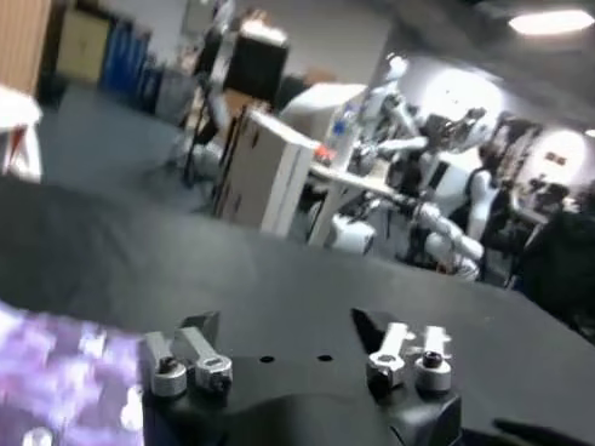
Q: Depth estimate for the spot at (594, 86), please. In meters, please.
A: 5.557
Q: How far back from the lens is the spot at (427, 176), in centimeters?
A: 223.3
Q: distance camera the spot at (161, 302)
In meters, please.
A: 0.402
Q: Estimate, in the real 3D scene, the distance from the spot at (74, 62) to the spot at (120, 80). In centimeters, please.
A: 81.7
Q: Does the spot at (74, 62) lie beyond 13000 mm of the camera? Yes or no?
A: No.
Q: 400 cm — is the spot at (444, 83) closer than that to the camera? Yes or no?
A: No.
